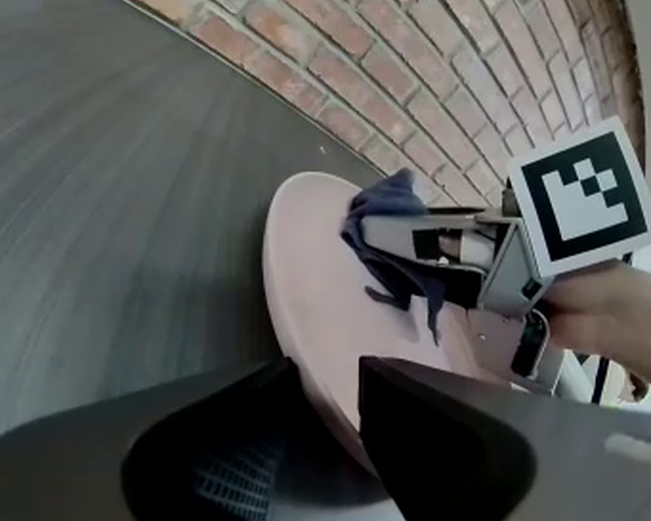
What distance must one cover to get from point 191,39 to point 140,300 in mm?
417

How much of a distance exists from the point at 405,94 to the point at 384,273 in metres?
0.385

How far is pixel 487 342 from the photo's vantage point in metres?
0.175

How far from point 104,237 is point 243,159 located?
14.3cm

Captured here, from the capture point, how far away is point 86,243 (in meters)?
0.098

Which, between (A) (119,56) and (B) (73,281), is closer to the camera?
(B) (73,281)

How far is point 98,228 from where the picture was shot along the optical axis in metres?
0.105

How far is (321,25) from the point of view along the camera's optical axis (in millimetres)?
344

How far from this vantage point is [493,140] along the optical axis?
55.0 cm

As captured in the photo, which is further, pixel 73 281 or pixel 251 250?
pixel 251 250

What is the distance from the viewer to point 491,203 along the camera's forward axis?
27.41 inches

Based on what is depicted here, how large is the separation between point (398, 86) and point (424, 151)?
15.5 centimetres

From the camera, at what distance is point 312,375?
4.30 inches

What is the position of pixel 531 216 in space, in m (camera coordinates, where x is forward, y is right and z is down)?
(0.123, 0.101, -0.019)

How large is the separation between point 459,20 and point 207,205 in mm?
508

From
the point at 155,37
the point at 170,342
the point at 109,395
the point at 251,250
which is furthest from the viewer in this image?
the point at 155,37

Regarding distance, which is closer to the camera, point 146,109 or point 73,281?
point 73,281

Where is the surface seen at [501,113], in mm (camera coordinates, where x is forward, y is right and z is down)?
(503, 374, -300)

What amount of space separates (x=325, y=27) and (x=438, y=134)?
0.301 meters

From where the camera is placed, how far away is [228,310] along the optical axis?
0.132 m

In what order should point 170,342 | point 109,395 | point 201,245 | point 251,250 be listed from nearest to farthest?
point 109,395 < point 170,342 < point 201,245 < point 251,250

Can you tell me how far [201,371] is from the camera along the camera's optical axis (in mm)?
106

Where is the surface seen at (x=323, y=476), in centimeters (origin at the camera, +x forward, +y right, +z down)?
(12.0, -0.1, 10.0)
